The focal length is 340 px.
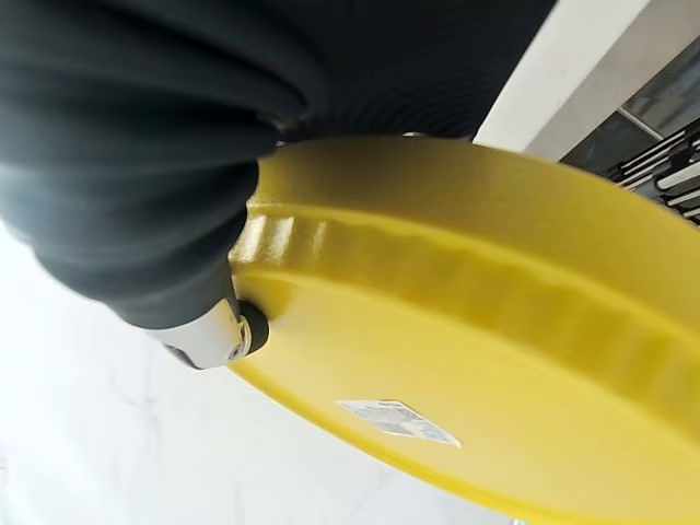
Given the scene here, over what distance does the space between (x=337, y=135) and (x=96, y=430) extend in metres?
0.71

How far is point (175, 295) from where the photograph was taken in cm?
6.3

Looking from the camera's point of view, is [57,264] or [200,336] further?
[200,336]

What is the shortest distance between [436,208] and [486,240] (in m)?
0.01

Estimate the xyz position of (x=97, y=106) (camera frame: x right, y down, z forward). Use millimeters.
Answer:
(-27, -20, 40)

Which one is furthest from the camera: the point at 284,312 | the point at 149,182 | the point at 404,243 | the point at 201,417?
the point at 201,417

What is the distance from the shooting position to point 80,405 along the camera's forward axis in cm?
59.6

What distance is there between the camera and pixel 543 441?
117mm

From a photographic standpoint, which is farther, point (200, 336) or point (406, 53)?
point (200, 336)

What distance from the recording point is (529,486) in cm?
16.6

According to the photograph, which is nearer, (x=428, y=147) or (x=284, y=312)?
(x=428, y=147)

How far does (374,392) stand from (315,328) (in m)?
0.05

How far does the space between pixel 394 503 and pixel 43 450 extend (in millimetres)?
602

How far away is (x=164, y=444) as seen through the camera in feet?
1.91

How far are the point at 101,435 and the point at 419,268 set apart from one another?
717mm

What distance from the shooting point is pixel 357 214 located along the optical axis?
7.6 centimetres

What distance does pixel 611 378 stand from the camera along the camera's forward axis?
61mm

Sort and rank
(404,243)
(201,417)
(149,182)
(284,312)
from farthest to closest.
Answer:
1. (201,417)
2. (284,312)
3. (404,243)
4. (149,182)

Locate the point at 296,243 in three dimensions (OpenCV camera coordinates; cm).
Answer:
(-0.9, -0.9, 8.3)

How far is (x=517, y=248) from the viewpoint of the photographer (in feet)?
0.20

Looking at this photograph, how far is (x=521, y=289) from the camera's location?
6.0 cm

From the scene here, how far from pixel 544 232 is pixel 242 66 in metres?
0.06

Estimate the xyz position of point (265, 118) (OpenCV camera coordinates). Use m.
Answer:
(-0.012, -0.029, 0.061)
